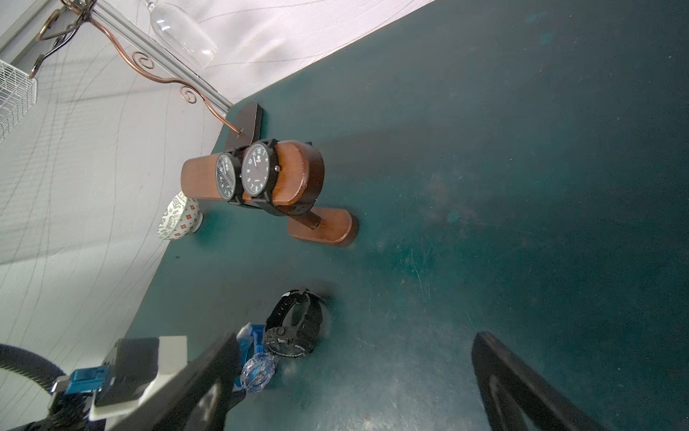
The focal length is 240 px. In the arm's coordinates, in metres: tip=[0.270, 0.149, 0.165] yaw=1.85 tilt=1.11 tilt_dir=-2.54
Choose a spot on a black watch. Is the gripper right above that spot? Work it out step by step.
Black watch: at (259, 163)
Spot straight below the gripper: (452, 361)
Error right in the picture ≈ -0.085 m
Error up in the picture ≈ 0.123 m
Picture right, in the arm's axes = (cos(yaw), sin(yaw)) = (cos(1.85), sin(1.85)) = (-0.276, 0.961)
Picture up, in the arm's axes = (-sin(yaw), cos(yaw)) = (-0.961, -0.276)
Move = error right · picture right + error up · picture up = -0.085 · (-0.276, 0.961) + 0.123 · (-0.961, -0.276) = (-0.095, -0.116) m
Goal = tip + move = (0.270, 0.149) + (-0.095, -0.116) = (0.175, 0.033) m
Length of the move = √((-0.095)² + (-0.116)²) = 0.150 m
Lined up (within 0.02 m)? 0.150 ≥ 0.02, so no
